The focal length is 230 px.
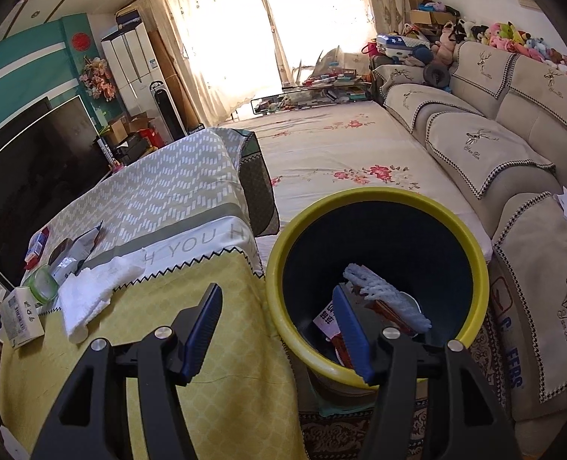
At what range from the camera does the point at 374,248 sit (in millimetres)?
309

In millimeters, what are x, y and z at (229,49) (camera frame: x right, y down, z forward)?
(-607, -2115, 2025)

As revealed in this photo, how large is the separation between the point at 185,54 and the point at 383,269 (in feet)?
10.09

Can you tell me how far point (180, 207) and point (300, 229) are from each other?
150 mm

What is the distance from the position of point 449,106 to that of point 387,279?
1.35m

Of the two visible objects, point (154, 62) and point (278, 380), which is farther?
point (154, 62)

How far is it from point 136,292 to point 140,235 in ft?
0.29

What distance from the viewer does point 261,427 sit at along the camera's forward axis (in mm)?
97

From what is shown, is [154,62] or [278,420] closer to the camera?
[278,420]

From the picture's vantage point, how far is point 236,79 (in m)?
2.35

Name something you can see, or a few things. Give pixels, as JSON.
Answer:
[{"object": "yellow-rimmed bin", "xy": [466, 226]}]

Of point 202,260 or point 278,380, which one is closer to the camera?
point 278,380

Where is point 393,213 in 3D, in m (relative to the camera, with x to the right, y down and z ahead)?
(0.141, -0.021, 0.273)

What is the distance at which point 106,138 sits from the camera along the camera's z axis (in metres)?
1.50

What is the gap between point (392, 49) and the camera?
4.566 ft

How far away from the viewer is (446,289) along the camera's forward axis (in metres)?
0.22

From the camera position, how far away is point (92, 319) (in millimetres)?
165

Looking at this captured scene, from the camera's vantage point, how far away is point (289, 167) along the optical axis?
4.221 feet
